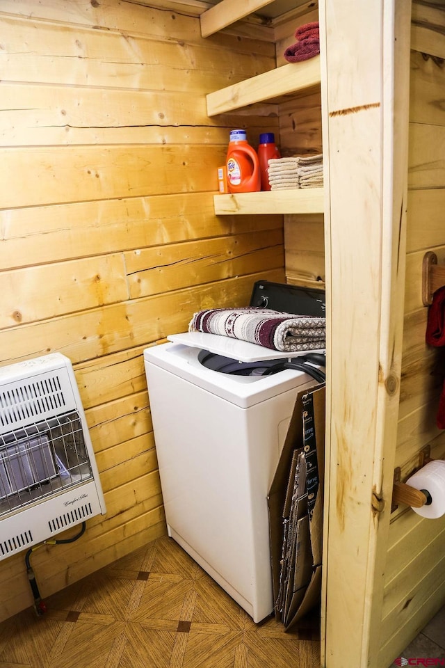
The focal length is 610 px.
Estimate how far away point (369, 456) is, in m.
1.57
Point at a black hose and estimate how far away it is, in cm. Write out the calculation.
Location: (30, 572)
Edge pixels: (34, 609), (82, 522)
Apparent size = sqrt((82 - 34)**2 + (609 - 522)**2) = 99 px
Real size ~ 34.3 cm
Distance from the camera = focal length * real size / apparent size = 610 * 34.3 / 99 = 211.3 cm
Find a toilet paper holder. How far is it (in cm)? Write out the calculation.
Location: (407, 490)
Edge pixels: (393, 512), (427, 445)
Apparent size = sqrt((427 - 393)**2 + (512 - 445)**2) = 75 px
Real size ~ 19.8 cm
Distance from the camera = focal length * real size / apparent size = 610 * 19.8 / 75 = 161.0 cm
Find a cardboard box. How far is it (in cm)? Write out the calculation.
Location: (299, 510)
Edge pixels: (288, 629), (307, 391)
Apparent size = sqrt((307 - 288)**2 + (629 - 391)**2) = 239 px
Real size ~ 73.1 cm
Distance from the camera = focal length * real size / apparent size = 610 * 73.1 / 239 = 186.6 cm
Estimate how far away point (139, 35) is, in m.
2.05
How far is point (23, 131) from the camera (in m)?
1.88
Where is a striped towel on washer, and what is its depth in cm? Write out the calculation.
Location: (263, 328)
Edge pixels: (191, 319), (325, 335)
Apparent size = sqrt((325 - 191)**2 + (335 - 319)**2) = 135 px
Real size ~ 43.6 cm
Distance from the camera = focal length * real size / apparent size = 610 * 43.6 / 135 = 197.0 cm
